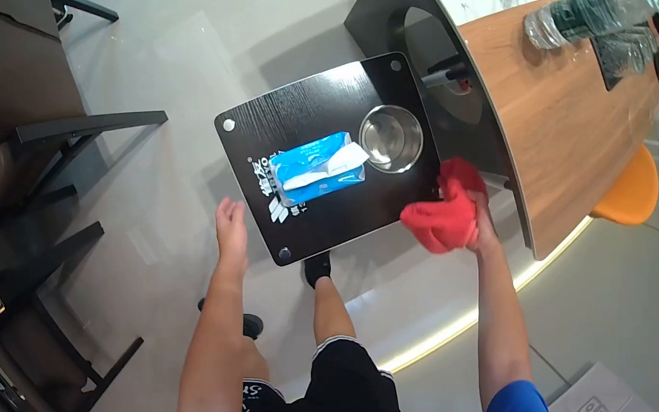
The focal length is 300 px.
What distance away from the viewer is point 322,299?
2.974ft

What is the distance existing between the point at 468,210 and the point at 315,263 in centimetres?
66.1

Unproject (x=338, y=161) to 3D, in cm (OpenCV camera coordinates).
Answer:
(1.5, -7.2, 47.5)

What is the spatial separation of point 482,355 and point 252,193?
1.602ft

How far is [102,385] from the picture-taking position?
0.760 meters

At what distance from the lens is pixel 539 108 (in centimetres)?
34.8

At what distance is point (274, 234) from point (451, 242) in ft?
1.101

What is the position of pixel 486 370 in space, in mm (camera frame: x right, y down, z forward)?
(227, 230, 328)

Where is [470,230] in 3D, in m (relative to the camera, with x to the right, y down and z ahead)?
(0.241, 0.041, 0.465)

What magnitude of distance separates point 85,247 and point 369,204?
127.6 cm

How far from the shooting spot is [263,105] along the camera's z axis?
51.4 cm

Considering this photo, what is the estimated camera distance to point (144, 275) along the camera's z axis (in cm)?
108.4

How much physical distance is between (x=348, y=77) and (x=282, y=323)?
1028mm

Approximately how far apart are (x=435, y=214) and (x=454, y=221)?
3.7cm

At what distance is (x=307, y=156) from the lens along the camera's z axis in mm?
531

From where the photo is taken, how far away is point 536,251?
0.410m

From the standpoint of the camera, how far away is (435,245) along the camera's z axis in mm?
516

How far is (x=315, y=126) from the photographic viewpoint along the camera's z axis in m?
0.536
